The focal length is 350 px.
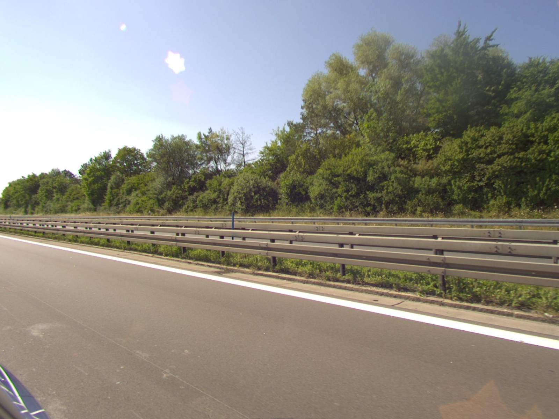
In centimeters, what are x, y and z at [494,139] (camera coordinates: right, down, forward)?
(1347, -430, 2161)

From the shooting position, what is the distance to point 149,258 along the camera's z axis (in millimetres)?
11833

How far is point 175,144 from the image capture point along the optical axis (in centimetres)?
4936

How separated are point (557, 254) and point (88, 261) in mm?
12168

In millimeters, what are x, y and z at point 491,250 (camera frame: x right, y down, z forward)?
(3244, 611, 5280)

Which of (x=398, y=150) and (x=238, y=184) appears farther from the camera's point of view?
(x=238, y=184)

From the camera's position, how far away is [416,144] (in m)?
27.5

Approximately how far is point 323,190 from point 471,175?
11.3 m

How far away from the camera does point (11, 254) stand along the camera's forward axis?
14.0 meters

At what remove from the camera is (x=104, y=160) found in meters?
68.5

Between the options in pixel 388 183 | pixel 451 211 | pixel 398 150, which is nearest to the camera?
pixel 451 211

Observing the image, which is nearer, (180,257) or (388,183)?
(180,257)

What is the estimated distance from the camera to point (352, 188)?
27.5 meters

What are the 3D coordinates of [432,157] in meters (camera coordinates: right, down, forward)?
(11.58, -3.78, 26.17)

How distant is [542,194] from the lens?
770 inches

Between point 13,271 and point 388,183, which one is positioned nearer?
point 13,271

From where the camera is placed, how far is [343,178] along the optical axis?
28.5 m

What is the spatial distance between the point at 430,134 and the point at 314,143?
10609mm

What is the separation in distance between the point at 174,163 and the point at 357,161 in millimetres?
28902

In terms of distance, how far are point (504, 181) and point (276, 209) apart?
62.0ft

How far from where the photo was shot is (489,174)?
21.3m

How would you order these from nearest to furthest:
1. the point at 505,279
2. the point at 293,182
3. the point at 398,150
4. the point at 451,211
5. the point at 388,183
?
1. the point at 505,279
2. the point at 451,211
3. the point at 388,183
4. the point at 398,150
5. the point at 293,182

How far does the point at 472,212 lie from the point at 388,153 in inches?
299
